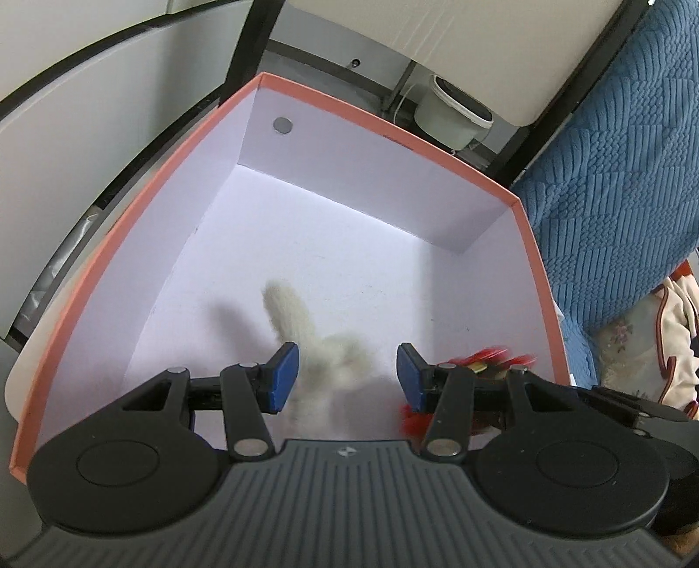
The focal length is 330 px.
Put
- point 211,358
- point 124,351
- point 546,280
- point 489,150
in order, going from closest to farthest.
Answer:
point 124,351
point 211,358
point 546,280
point 489,150

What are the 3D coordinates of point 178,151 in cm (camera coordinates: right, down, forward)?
(-10.5, -7.5, 17.0)

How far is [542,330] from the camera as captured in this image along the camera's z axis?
0.817ft

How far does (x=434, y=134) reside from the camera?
1267 mm

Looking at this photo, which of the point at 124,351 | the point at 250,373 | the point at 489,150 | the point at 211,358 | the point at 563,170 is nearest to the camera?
the point at 250,373

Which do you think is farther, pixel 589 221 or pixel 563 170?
pixel 589 221

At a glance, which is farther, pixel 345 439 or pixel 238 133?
pixel 238 133

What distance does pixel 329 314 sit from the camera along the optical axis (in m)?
0.296

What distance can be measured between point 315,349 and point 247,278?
86 mm

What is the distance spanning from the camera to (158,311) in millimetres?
229

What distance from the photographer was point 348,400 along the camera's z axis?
0.257m

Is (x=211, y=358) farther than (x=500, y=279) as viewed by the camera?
No

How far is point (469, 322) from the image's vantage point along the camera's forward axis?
1.155ft

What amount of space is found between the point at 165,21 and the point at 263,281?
352 millimetres

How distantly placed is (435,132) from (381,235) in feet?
3.582

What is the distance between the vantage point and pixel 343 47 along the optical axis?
1.390m

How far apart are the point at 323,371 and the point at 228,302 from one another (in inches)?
3.82

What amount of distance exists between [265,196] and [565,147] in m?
0.336

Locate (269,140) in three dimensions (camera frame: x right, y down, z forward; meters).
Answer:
(-0.085, -0.143, 0.320)

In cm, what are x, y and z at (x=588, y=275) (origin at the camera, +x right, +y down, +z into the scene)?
(36.5, 0.2, 40.5)

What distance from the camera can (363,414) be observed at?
25.5 centimetres

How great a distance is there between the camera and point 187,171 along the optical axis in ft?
0.663

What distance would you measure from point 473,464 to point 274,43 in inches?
74.42
